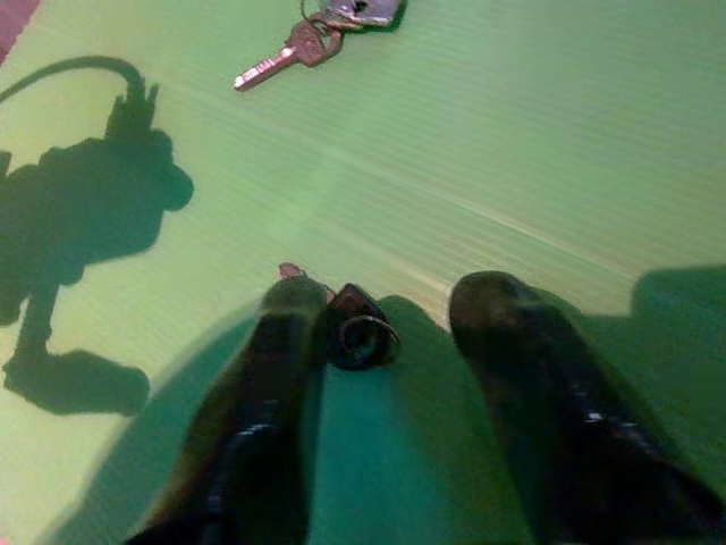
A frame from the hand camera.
The depth of the surface at (457, 90) is 5.0in.
Between the surface at (107, 101) and the surface at (207, 141), the nearer to the camera turns out to be the surface at (207, 141).
Measured from the camera, the farther of the surface at (289, 327) and the surface at (116, 467) is the surface at (116, 467).
The straight-line distance between the surface at (344, 99) and the surface at (116, 467) is 5.2in.
Straight-line distance, the surface at (107, 101) to the surface at (457, 90): 6.0in.
The surface at (482, 137) lies at roughly 4.8in from the camera.
